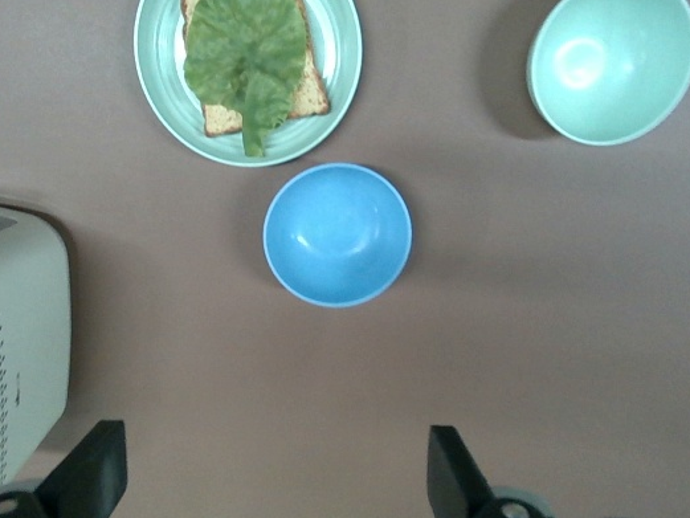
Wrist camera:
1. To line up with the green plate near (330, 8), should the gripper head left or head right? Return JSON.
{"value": "right"}
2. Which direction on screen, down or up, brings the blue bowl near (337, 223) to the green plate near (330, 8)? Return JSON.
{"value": "up"}
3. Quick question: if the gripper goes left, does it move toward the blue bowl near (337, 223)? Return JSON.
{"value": false}
